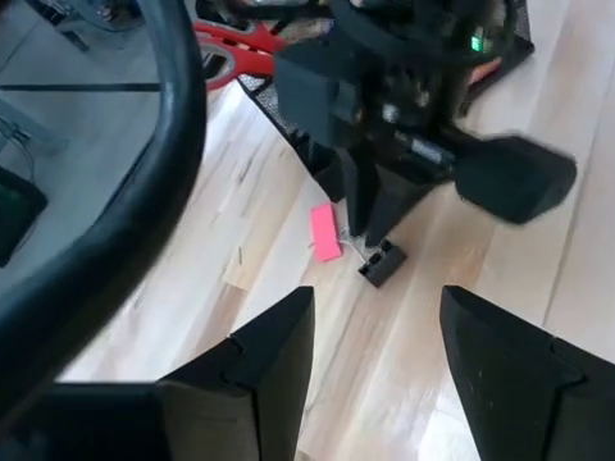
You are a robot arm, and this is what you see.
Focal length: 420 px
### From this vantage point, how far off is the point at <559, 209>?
258 mm

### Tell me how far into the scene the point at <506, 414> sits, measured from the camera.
69 mm

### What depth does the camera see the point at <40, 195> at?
2520 mm

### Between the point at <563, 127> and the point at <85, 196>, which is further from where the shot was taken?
the point at <85, 196>

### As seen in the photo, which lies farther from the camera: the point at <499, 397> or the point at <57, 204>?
the point at <57, 204>

